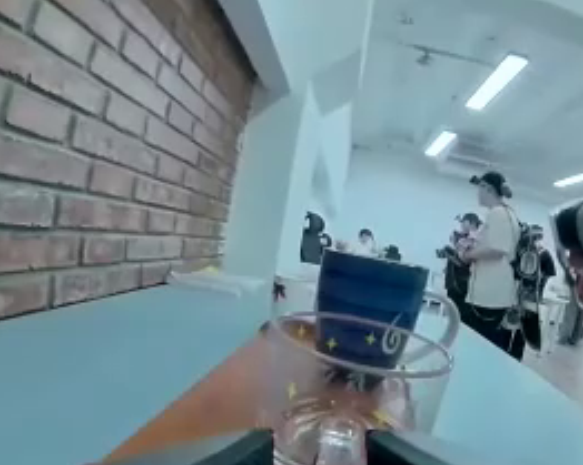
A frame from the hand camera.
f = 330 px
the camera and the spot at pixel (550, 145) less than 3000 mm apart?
No
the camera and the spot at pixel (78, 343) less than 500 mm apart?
Yes
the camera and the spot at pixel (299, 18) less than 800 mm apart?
No
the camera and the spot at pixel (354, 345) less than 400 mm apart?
Yes
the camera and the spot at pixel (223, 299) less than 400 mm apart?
No
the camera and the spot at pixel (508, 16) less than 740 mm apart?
No
